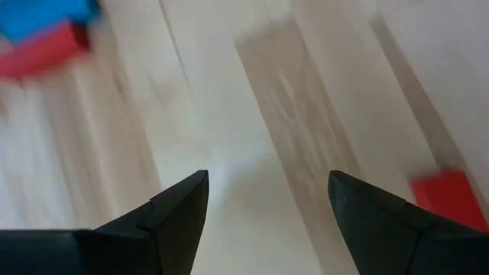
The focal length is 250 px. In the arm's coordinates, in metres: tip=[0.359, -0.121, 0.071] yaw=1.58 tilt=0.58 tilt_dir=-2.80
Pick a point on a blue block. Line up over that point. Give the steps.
Blue block: pixel (27, 15)
Spot straight below the gripper: (281, 185)
Gap right in the image ≈ -0.192 m
Gap up in the image ≈ 0.133 m
Image right, in the arm's axes = (cos(yaw), sin(yaw)) = (cos(1.58), sin(1.58)) = (-0.009, 1.000)
Image up, in the arm's axes = (-sin(yaw), cos(yaw)) = (-1.000, -0.009)
Move = gap right × image right + gap up × image up = -0.192 × (-0.009, 1.000) + 0.133 × (-1.000, -0.009) = (-0.131, -0.193) m
Goal = tip + move = (0.359, -0.121) + (-0.131, -0.193) = (0.228, -0.314) m
Distance to move = √((-0.131)² + (-0.193)²) = 0.233 m
Lined up before moving (within 0.02 m)? 0.233 ≥ 0.02, so no
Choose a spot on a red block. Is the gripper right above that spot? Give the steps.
Red block: pixel (53, 46)
Spot straight below the gripper: (281, 185)
Gap right in the image ≈ -0.168 m
Gap up in the image ≈ 0.106 m
Image right, in the arm's axes = (cos(yaw), sin(yaw)) = (cos(1.58), sin(1.58)) = (-0.009, 1.000)
Image up, in the arm's axes = (-sin(yaw), cos(yaw)) = (-1.000, -0.009)
Move = gap right × image right + gap up × image up = -0.168 × (-0.009, 1.000) + 0.106 × (-1.000, -0.009) = (-0.104, -0.169) m
Goal = tip + move = (0.359, -0.121) + (-0.104, -0.169) = (0.255, -0.290) m
Distance to move = √((-0.104)² + (-0.169)²) = 0.198 m
Lined up (within 0.02 m)? 0.198 ≥ 0.02, so no
